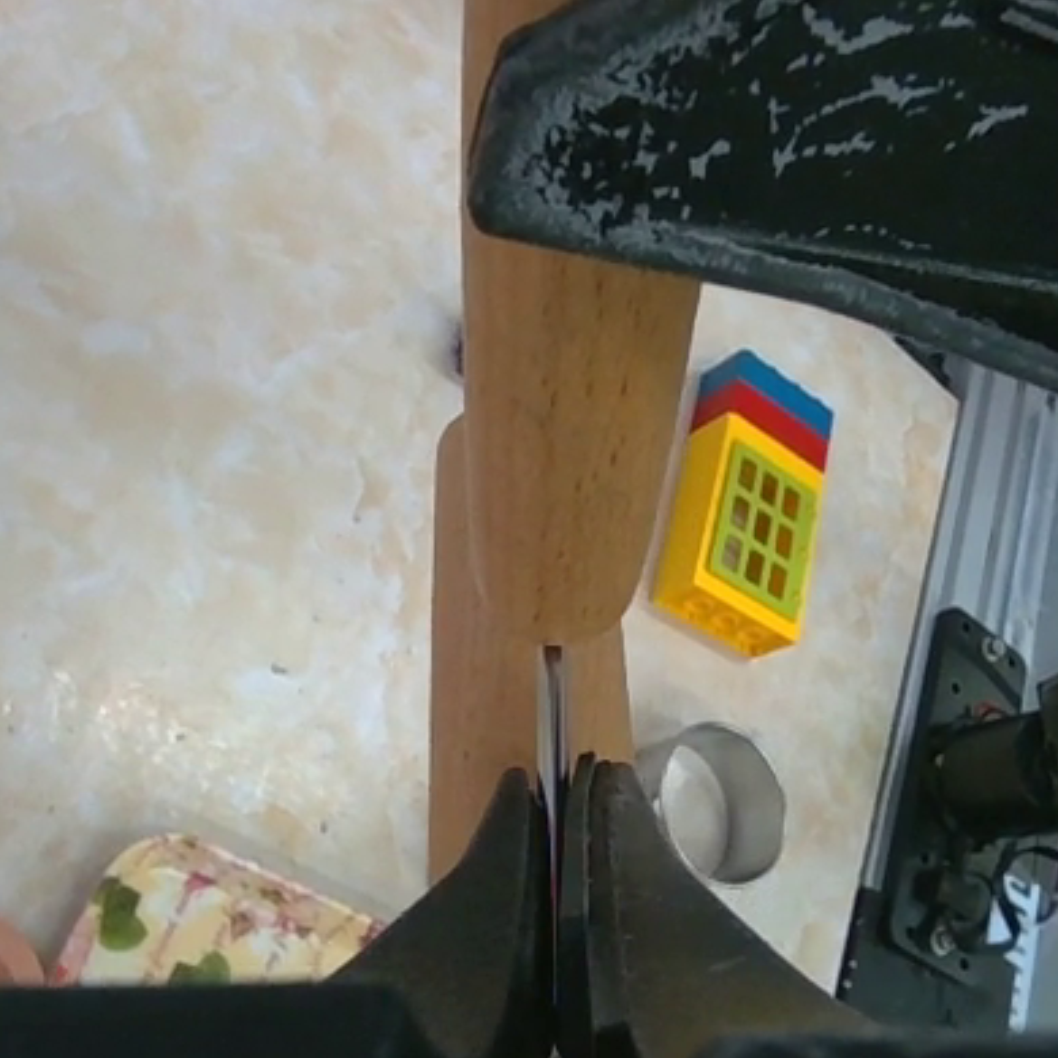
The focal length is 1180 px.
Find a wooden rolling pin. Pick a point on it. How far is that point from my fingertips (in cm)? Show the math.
Where the fingertips would meet: pixel (575, 793), depth ~ 14.9 cm
Wooden rolling pin: pixel (576, 326), depth ~ 11.3 cm
Forward = object depth - fingertip depth = 11.3 - 14.9 = -3.6 cm
Right of the fingertips ~ 0.0 cm
Down from the fingertips ~ -5.0 cm
Total distance = sqrt(forward**2 + right**2 + down**2) = sqrt((-3.6)**2 + 0.0**2 + (-5.0)**2) = 6.2 cm
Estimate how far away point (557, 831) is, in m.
0.12
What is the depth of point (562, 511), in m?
0.13
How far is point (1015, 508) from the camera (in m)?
0.73
